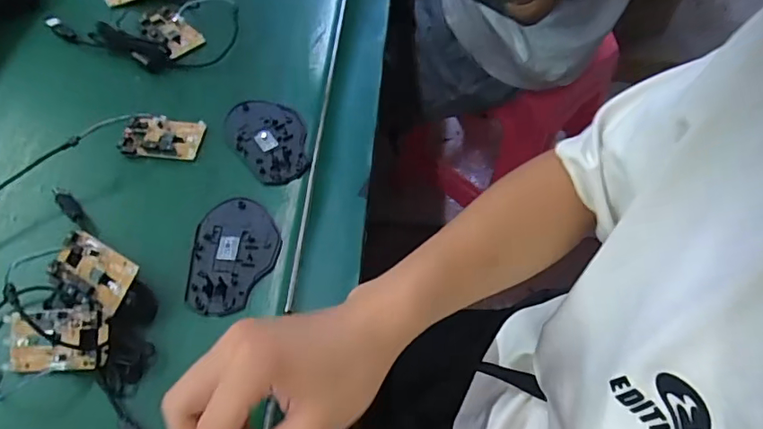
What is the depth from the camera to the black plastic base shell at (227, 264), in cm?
44.4
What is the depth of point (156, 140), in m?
0.502
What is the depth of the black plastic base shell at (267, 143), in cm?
51.5
